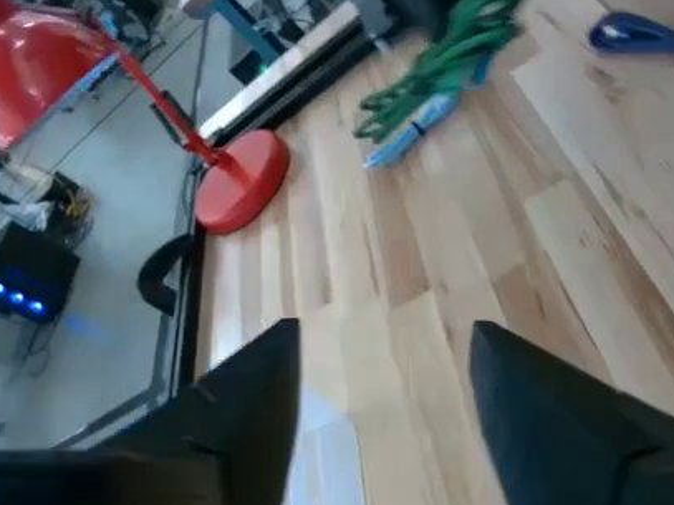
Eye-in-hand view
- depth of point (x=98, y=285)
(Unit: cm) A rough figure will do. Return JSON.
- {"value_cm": 334}
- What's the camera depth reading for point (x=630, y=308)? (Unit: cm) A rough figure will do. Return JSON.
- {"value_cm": 31}
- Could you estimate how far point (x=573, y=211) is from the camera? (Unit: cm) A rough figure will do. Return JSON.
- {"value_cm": 37}
